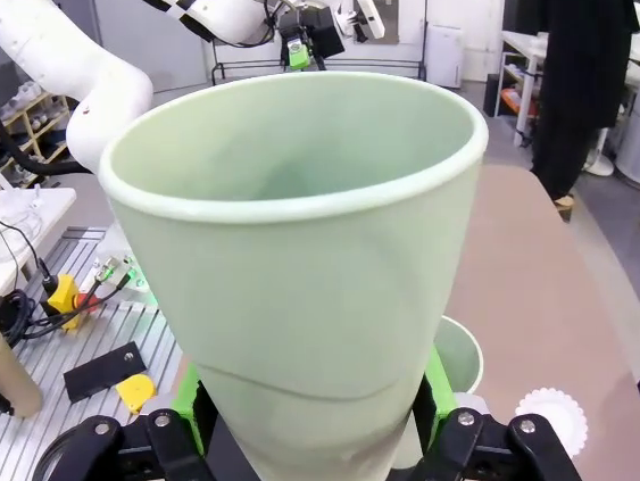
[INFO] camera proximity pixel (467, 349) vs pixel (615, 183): Pixel (467, 349)
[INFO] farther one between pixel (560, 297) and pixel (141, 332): Pixel (141, 332)
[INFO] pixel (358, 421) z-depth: 9.4 centimeters
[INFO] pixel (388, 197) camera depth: 5.5 centimeters
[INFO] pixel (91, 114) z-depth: 50.3 centimeters
